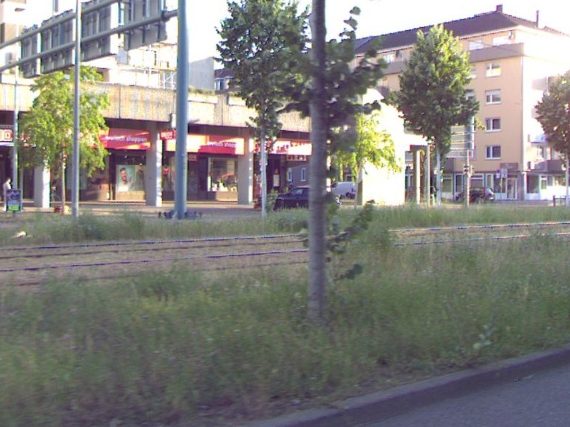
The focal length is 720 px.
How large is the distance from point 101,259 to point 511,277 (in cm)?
576

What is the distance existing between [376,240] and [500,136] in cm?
6810

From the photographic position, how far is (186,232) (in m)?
16.7

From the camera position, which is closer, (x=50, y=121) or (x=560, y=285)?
(x=560, y=285)

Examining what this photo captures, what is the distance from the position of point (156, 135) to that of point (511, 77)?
44862mm

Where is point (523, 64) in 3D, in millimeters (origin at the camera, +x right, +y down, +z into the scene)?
(23758, -14487, 74358)

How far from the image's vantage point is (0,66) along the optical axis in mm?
34273

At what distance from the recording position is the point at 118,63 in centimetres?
5325

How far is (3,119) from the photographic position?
36.1 m

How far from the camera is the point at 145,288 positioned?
778cm

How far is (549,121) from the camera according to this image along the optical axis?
37407 millimetres

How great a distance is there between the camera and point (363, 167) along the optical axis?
176 feet

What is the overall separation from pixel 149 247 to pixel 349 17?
8.10 metres

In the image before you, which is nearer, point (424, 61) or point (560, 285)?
point (560, 285)

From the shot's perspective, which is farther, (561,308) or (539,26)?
(539,26)

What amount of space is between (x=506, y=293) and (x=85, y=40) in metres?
18.7

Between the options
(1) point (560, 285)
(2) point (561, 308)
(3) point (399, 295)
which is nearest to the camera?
(3) point (399, 295)

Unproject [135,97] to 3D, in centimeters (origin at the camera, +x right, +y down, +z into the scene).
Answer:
(-848, -624, 3960)

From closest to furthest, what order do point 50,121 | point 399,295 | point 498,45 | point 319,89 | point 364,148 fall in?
point 319,89 → point 399,295 → point 50,121 → point 364,148 → point 498,45

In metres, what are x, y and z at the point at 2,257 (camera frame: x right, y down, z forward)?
(-4.42, 0.68, 10.95)

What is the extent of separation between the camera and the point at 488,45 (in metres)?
75.4

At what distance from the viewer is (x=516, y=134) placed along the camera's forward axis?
7418cm

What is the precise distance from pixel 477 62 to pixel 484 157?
9.61m
